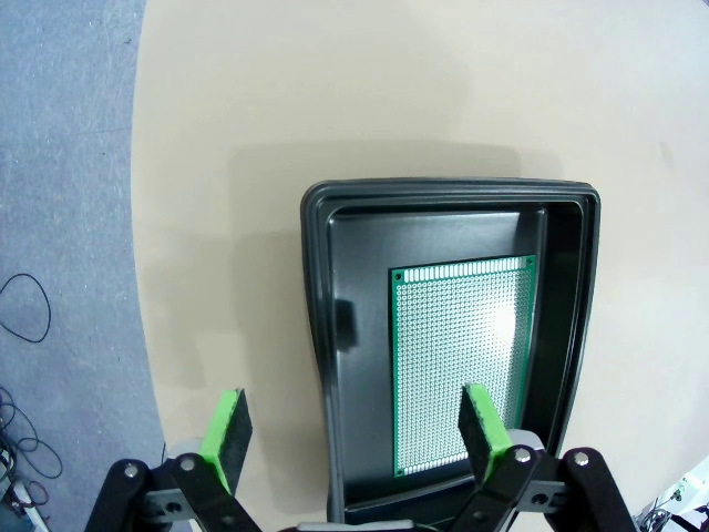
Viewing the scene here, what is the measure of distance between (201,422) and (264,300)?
69 mm

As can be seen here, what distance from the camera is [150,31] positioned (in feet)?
0.420

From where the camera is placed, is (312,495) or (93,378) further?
(93,378)

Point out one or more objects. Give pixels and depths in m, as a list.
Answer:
- green BCB (460, 367): 0.199 m

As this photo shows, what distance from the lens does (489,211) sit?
182 mm

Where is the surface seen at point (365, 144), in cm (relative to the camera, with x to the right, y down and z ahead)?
(0.4, -5.3, 16.3)

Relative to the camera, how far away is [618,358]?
242mm

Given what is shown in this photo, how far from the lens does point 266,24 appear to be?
141 mm

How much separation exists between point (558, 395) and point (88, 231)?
1033 millimetres

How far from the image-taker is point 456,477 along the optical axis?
217 millimetres

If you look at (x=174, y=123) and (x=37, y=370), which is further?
(x=37, y=370)

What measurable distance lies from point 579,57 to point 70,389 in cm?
128.9

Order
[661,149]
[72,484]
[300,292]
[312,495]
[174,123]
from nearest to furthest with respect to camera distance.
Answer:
[174,123] < [300,292] < [312,495] < [661,149] < [72,484]

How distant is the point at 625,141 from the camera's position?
204 mm

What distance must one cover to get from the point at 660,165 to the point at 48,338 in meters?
1.279

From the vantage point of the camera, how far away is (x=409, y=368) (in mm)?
191

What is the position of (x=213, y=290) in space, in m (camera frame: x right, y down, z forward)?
(-0.059, 0.008, 0.159)

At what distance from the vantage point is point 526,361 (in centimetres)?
21.0
